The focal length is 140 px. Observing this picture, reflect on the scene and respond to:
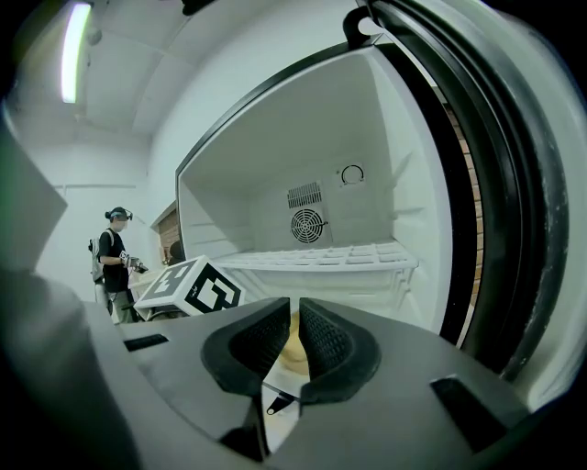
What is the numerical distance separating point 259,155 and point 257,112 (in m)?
0.101

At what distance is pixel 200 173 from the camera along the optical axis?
0.248 metres

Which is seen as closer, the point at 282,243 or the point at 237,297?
the point at 237,297

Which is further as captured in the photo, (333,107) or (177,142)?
(177,142)

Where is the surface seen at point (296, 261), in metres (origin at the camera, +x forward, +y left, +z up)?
(0.196, -0.003, -0.042)

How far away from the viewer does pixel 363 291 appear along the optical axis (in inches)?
11.83

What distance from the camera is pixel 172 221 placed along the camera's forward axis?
1394mm

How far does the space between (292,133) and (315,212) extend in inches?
7.44

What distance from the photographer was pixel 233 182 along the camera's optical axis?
12.71 inches

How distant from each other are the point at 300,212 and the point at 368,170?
18.9cm

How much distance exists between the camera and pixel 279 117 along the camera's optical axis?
0.501ft

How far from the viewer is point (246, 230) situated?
409mm

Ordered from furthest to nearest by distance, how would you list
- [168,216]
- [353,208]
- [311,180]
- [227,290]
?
[168,216]
[311,180]
[353,208]
[227,290]

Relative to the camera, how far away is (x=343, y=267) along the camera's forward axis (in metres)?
0.137

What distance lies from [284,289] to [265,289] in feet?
0.242

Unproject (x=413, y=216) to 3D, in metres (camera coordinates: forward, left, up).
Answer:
(0.104, -0.109, 0.015)

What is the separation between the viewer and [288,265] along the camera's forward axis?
0.172m

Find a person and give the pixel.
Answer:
(114, 252)
